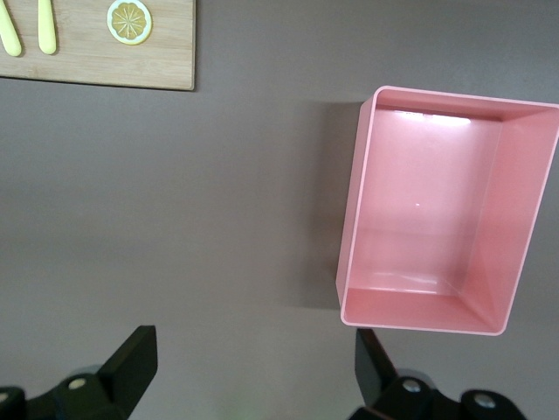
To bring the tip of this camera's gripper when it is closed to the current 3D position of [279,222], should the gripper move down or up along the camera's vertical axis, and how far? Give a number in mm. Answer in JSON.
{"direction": "up", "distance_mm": 42}

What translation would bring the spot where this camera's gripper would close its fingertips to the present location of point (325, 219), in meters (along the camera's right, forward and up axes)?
(0.081, 0.378, 0.047)

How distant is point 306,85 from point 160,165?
25.1cm

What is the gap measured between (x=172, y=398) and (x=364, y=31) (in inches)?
27.28

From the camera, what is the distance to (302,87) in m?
0.495

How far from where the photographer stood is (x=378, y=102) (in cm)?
49.0

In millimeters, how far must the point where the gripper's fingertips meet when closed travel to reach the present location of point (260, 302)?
422

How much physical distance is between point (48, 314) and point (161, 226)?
259 mm

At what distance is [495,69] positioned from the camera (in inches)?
19.39

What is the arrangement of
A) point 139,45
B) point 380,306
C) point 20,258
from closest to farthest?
point 139,45
point 380,306
point 20,258

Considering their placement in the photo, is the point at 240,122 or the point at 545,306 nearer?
the point at 240,122

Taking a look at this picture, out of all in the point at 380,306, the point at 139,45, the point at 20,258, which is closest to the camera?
the point at 139,45

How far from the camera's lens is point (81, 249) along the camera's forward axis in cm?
54.7

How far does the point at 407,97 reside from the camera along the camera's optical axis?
44.5cm

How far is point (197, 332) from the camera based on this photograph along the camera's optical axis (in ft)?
1.923

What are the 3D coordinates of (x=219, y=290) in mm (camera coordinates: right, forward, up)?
(-104, 568, -133)

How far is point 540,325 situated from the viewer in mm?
589

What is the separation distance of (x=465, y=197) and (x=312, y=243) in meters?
0.255

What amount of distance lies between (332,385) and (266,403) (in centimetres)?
12.6

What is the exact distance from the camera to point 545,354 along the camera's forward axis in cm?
60.3

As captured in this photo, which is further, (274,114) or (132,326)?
(132,326)

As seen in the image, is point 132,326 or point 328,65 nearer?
point 328,65

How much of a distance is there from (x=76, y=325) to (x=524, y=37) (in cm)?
84.0

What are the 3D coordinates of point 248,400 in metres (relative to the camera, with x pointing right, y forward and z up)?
(-0.061, 0.620, -0.348)

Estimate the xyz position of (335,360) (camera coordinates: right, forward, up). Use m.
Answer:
(0.097, 0.603, -0.267)

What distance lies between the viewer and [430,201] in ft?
1.753

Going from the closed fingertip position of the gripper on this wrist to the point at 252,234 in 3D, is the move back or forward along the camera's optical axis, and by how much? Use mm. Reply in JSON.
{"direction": "forward", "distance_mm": 382}
